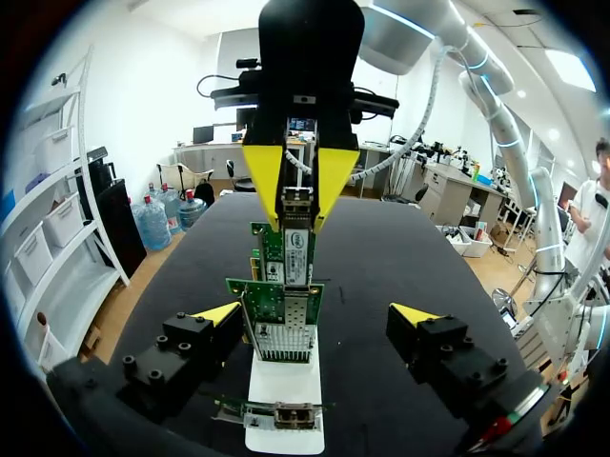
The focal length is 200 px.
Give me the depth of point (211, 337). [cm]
approximately 6.7 centimeters
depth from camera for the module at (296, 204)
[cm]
approximately 9.1 centimeters
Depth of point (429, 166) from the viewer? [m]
approximately 1.727 meters
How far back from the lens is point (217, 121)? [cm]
approximately 246.5 centimeters
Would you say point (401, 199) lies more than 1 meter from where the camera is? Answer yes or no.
yes
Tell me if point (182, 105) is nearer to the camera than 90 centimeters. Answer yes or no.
no
